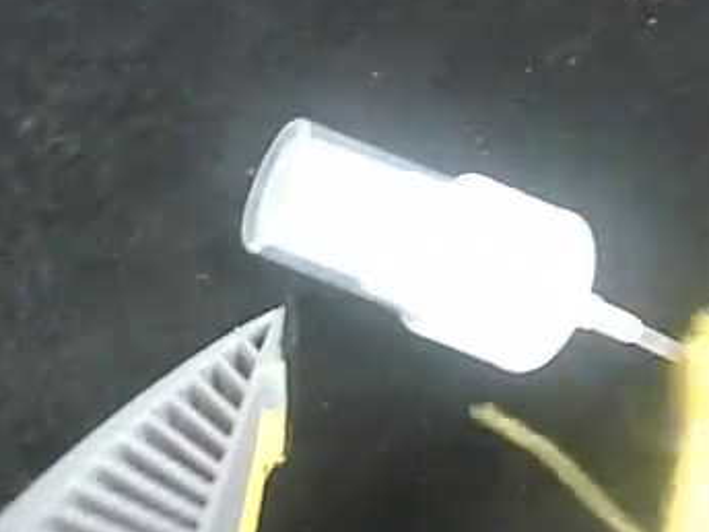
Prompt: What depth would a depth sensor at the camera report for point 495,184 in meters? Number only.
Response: 0.135

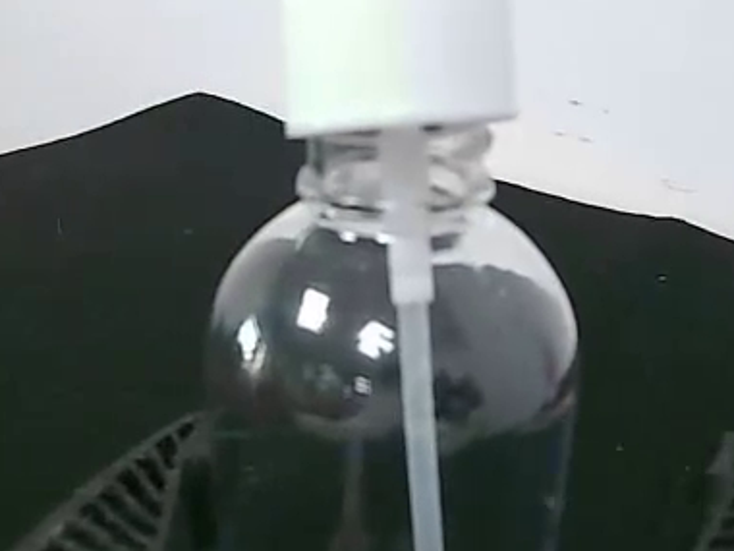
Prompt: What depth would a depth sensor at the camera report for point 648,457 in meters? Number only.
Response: 0.230

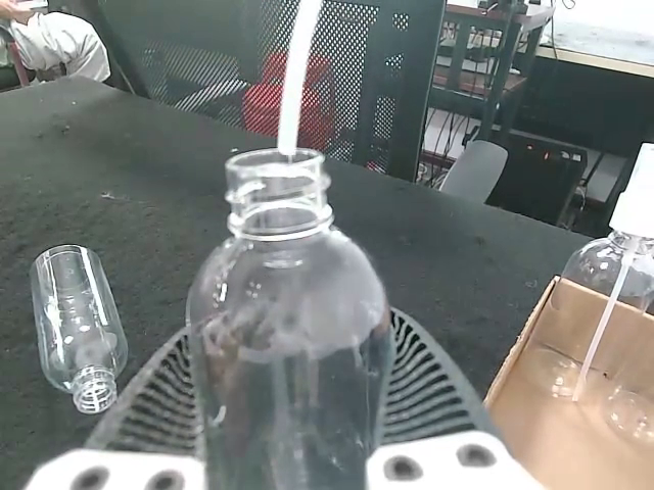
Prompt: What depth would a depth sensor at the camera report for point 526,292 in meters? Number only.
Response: 0.340

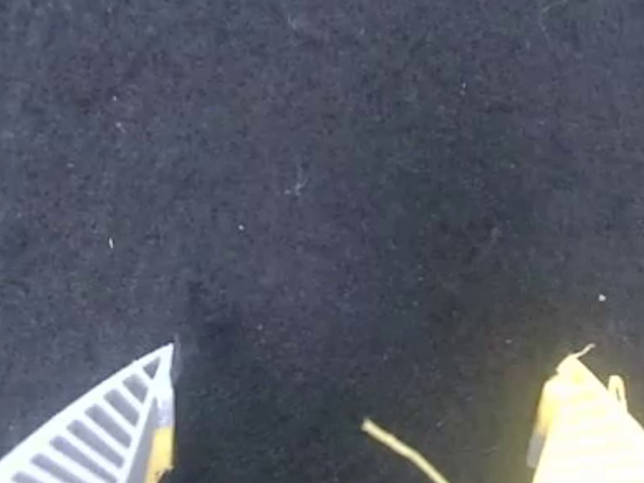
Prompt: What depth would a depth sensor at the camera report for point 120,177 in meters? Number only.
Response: 0.154

